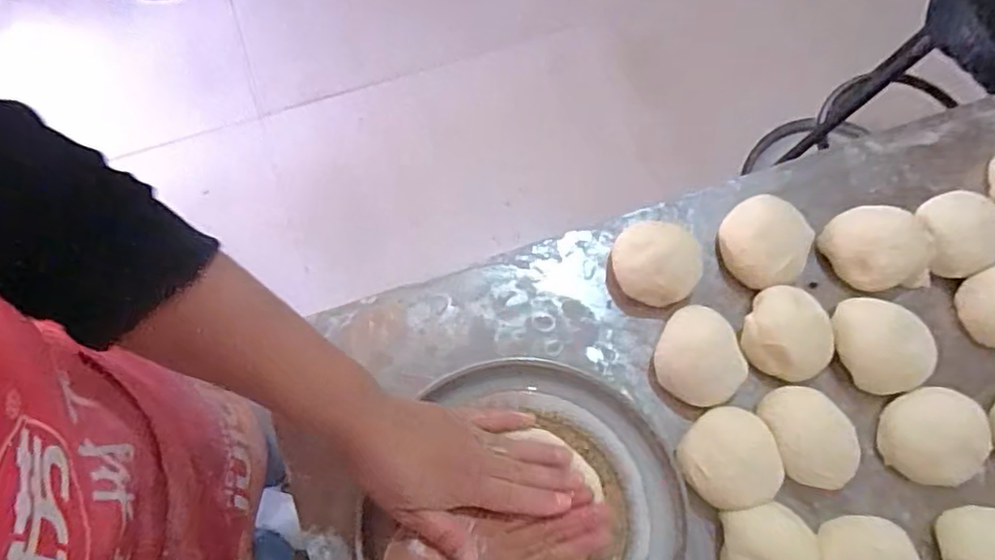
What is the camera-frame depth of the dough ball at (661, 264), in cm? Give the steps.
Edges: (609, 264), (703, 264)
Physical span across the view ≈ 7.6 cm
Apparent span = 703 - 609 = 94 px
Focal length ≈ 630 px
Depth = focal length · physical span / apparent span = 630 · 7.6 / 94 = 50.9 cm
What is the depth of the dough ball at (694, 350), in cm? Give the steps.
Edges: (700, 305), (700, 408)
Physical span across the view ≈ 8.0 cm
Apparent span = 408 - 305 = 103 px
Depth = focal length · physical span / apparent span = 630 · 8.0 / 103 = 48.9 cm
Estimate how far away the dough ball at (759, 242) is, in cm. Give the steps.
Edges: (716, 241), (813, 241)
Physical span across the view ≈ 8.0 cm
Apparent span = 813 - 716 = 97 px
Depth = focal length · physical span / apparent span = 630 · 8.0 / 97 = 52.0 cm
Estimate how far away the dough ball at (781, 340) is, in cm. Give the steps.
Edges: (787, 285), (787, 383)
Physical span across the view ≈ 7.7 cm
Apparent span = 383 - 285 = 98 px
Depth = focal length · physical span / apparent span = 630 · 7.7 / 98 = 49.5 cm
